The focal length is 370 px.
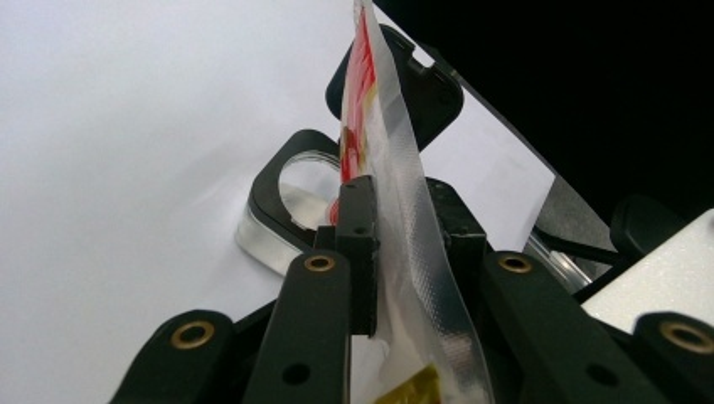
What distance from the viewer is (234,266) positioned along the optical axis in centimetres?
27.1

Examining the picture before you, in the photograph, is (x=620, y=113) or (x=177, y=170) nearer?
(x=177, y=170)

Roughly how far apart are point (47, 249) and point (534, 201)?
459 mm

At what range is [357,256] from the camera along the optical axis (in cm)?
8.3

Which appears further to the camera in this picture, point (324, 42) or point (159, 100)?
point (324, 42)

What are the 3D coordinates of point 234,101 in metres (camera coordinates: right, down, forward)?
(-0.109, -0.090, 0.326)

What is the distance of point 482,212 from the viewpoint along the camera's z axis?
396mm

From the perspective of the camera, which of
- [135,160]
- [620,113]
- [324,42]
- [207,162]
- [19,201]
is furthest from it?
[620,113]

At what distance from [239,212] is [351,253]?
225 millimetres

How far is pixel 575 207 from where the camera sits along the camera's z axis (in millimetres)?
1525

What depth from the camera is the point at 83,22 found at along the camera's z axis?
0.296 meters

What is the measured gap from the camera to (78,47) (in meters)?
0.286

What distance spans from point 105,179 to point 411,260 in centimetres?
26.3

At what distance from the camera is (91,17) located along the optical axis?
0.301 metres

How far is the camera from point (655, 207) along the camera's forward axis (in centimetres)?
37.8

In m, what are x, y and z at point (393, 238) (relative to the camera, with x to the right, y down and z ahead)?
(0.009, 0.009, 0.087)

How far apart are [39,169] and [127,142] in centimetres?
5.5
